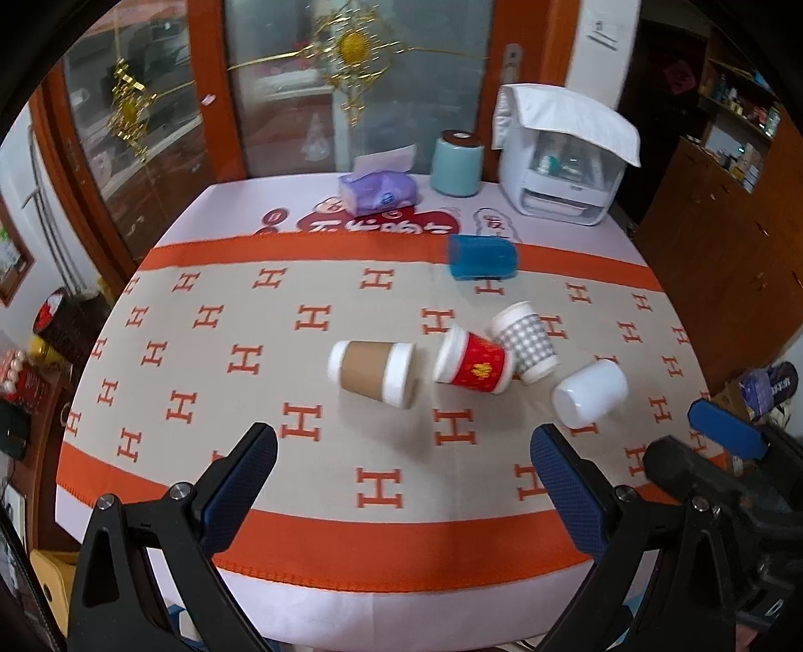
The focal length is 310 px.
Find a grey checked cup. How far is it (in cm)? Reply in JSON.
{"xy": [526, 342], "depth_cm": 33.8}
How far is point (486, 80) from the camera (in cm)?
49.0
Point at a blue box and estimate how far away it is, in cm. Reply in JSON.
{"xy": [482, 257], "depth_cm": 43.3}
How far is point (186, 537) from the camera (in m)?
0.05
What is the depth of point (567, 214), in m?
0.59
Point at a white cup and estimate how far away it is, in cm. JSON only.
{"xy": [590, 394], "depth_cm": 30.5}
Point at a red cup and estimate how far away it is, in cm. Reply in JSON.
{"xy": [472, 365], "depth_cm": 31.8}
